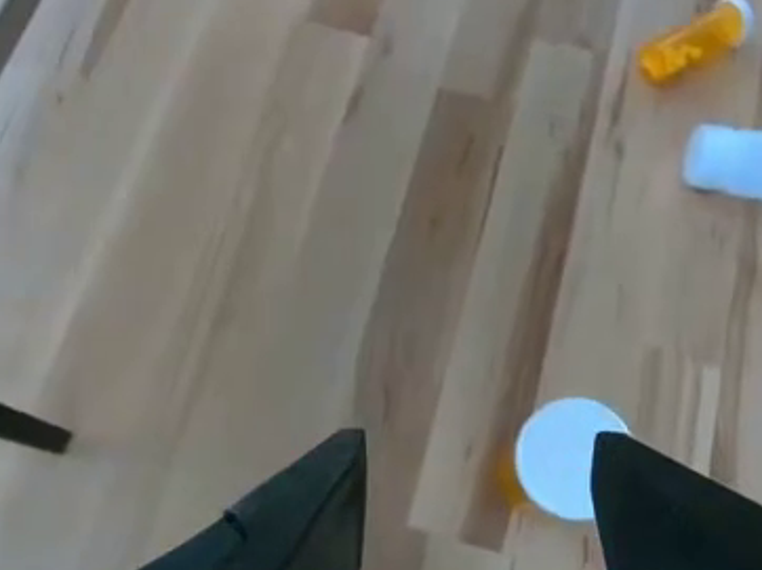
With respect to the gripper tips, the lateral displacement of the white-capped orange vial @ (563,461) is 39 mm right.
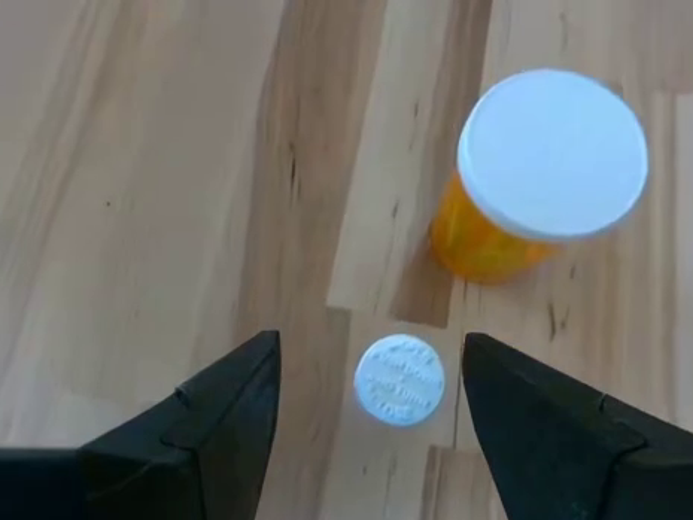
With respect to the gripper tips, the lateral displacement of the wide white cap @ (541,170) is 39 mm right.
